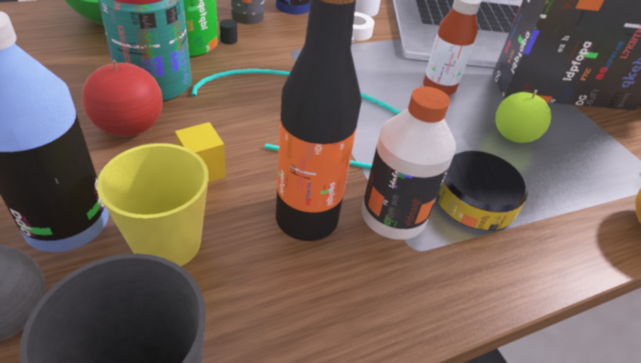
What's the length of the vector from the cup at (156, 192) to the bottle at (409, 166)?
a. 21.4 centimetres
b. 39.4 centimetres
a
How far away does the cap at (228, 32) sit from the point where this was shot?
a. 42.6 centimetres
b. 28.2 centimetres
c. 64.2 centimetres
c
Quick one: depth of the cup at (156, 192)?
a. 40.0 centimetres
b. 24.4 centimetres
a
